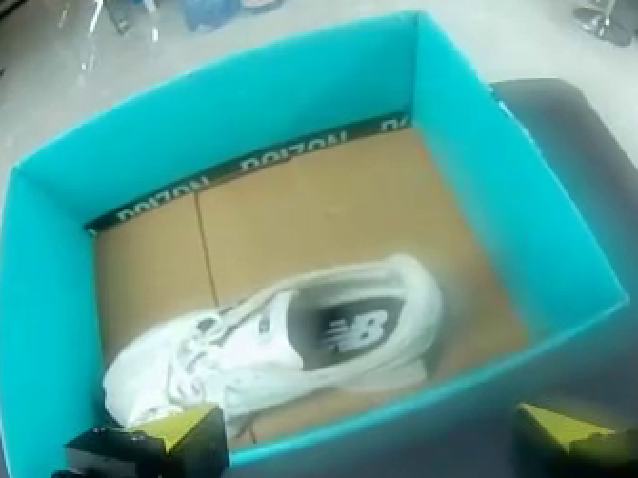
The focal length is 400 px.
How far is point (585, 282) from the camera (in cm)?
23.0
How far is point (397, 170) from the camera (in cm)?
40.7
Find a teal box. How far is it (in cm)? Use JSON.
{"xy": [286, 90], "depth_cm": 33.1}
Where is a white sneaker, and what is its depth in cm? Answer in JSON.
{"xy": [355, 328], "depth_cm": 29.5}
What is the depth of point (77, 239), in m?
0.34
